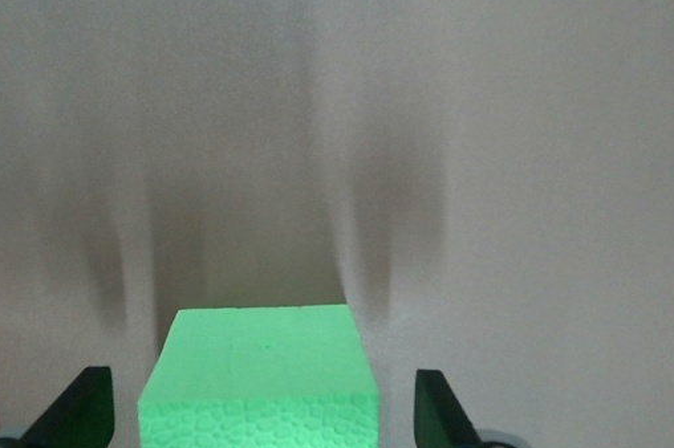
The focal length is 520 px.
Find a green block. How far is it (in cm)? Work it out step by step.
Location: (258, 403)
Edges: (140, 416), (377, 409)
Size in the image = √((377 − 140)² + (416 − 409)²) = 237 px
Physical size ≈ 5.3 cm
Distance = focal length × physical size / size in the image = 520 × 5.3 / 237 = 11.6 cm
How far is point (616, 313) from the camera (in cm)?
18.8
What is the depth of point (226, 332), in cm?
15.2
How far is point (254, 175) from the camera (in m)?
0.172
